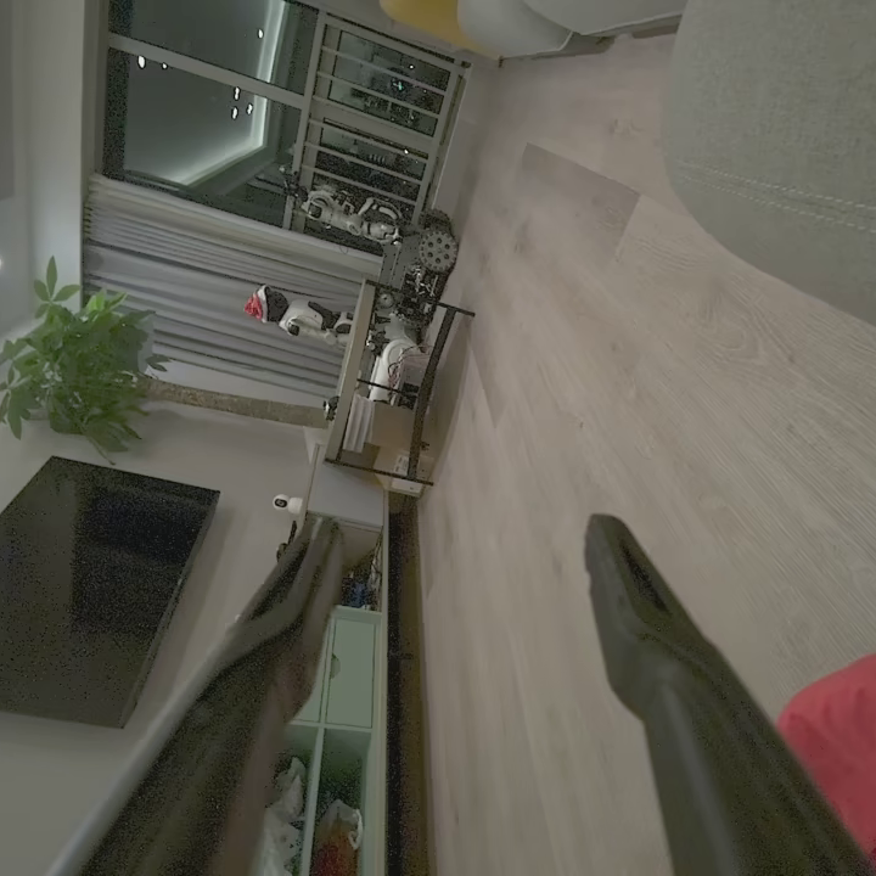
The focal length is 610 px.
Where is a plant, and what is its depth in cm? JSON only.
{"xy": [72, 385], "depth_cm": 284.8}
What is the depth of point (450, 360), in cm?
284.8
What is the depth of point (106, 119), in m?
3.622
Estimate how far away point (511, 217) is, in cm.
226.8
